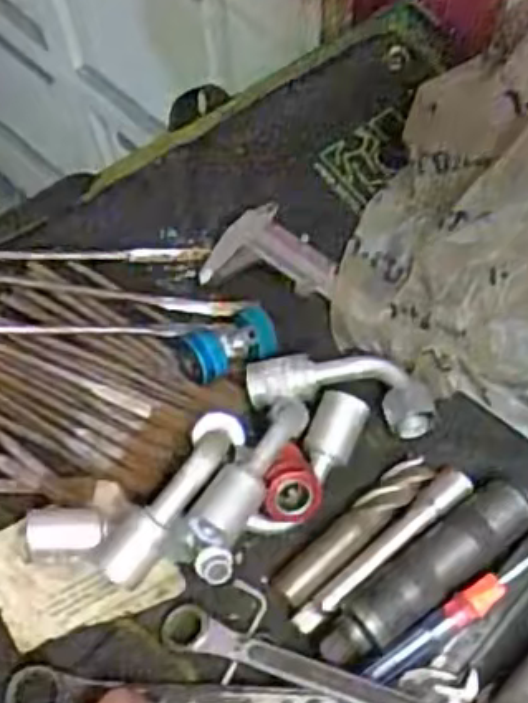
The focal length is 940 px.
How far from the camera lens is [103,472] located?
51.5 centimetres

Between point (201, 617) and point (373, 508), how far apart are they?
105 mm

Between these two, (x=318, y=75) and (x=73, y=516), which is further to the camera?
(x=318, y=75)

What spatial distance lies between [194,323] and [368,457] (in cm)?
13.0

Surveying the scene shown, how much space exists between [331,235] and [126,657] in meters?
0.28

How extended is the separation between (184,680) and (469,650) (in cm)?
14.5

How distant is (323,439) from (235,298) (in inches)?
4.53

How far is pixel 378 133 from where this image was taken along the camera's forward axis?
61.2cm

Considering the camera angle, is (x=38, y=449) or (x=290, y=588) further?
(x=38, y=449)

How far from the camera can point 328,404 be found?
51.1cm

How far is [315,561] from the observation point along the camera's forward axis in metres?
0.48

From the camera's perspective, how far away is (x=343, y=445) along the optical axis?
503mm

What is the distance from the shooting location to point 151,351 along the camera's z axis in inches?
21.54

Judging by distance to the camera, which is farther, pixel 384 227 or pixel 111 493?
pixel 384 227

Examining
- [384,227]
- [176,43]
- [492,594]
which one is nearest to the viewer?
[492,594]

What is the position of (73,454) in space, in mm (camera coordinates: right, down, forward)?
(-105, 57, 525)

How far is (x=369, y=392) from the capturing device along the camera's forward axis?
0.53m

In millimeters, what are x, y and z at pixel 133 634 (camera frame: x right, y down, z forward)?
(-66, 143, 470)

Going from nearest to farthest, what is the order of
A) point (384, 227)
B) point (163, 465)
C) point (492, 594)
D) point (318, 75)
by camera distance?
point (492, 594) → point (163, 465) → point (384, 227) → point (318, 75)

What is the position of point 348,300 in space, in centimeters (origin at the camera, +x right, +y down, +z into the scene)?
(5.0, -3.0, 55.9)

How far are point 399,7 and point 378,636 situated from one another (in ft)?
1.34

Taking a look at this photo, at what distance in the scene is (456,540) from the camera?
46.6cm

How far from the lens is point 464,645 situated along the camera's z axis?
0.46m
